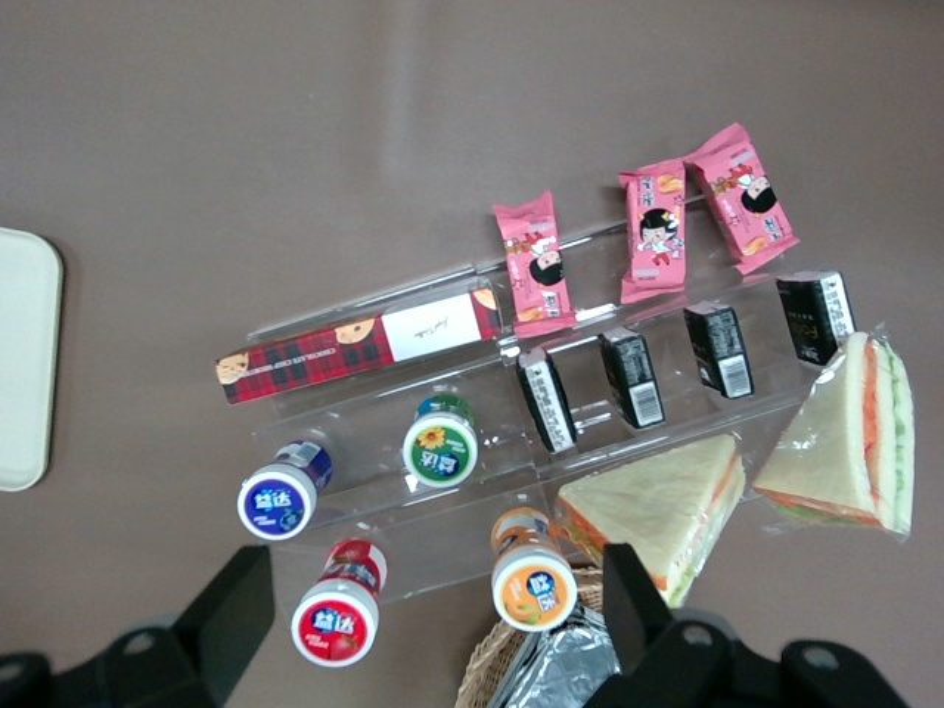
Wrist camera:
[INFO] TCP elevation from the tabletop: 43 centimetres
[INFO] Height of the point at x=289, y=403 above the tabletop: 2 centimetres
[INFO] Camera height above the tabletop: 57 centimetres
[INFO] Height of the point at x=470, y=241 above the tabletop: 0 centimetres
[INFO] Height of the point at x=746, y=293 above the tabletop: 2 centimetres
